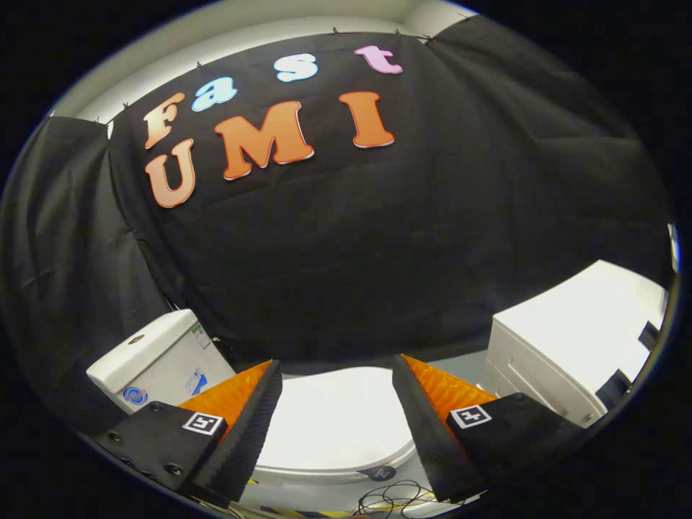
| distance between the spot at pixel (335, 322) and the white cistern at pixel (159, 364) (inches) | 34.6 |
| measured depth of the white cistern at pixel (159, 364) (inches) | 13.0 |
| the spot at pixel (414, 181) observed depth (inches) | 36.6 |
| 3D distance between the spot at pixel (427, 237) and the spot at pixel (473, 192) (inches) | 13.2 |
